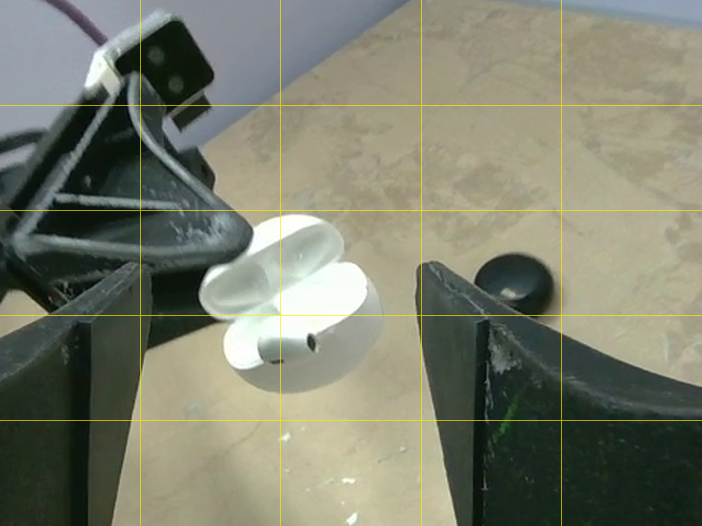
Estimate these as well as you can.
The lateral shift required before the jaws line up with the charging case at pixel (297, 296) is 4 millimeters right.
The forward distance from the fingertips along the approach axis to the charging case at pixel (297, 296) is 11 millimeters.
